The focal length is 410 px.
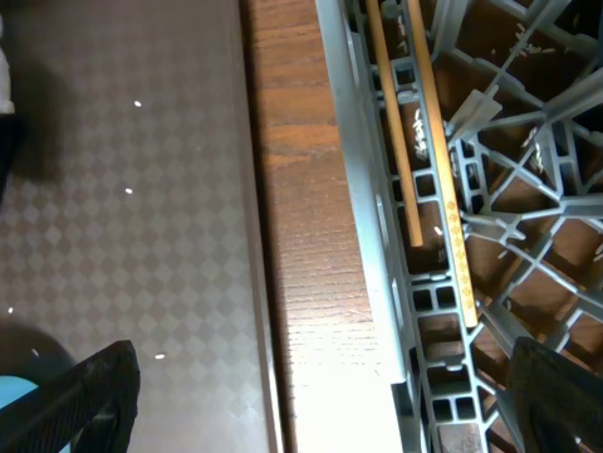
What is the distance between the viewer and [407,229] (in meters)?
0.240

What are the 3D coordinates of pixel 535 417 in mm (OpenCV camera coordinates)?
(47, 38, 78)

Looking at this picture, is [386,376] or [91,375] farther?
[386,376]

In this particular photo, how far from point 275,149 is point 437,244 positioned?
12.2 centimetres

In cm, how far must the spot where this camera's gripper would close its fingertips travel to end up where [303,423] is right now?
20.9

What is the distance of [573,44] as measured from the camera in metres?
0.213

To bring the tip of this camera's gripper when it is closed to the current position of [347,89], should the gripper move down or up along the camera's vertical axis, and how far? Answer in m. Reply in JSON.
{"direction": "up", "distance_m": 0.089}

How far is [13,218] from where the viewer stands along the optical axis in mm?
323

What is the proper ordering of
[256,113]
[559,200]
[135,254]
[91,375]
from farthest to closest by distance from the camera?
[135,254]
[256,113]
[559,200]
[91,375]

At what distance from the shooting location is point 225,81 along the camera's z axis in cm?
27.7

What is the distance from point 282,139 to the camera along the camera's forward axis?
27.3 centimetres

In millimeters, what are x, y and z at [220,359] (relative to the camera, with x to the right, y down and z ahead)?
(-56, 92, 287)

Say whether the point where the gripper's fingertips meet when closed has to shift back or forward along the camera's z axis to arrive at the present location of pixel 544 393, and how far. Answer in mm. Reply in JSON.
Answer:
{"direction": "back", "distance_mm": 24}

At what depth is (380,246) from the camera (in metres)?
0.163

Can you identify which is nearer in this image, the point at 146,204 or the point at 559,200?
the point at 559,200

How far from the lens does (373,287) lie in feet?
0.535

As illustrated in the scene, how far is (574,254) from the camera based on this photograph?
232 mm

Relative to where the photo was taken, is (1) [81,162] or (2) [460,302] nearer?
(2) [460,302]

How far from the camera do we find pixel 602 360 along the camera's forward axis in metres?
0.231

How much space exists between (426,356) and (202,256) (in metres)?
0.162

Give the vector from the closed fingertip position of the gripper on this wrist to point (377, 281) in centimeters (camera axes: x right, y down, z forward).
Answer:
(2.6, -1.2, 6.8)

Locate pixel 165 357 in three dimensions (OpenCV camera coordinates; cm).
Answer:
(-9.7, 9.4, 29.7)

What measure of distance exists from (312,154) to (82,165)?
0.563ft

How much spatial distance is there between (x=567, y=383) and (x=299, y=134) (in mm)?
228

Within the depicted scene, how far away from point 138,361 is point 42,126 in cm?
18.9

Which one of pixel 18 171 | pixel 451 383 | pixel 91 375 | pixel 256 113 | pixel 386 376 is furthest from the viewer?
pixel 18 171
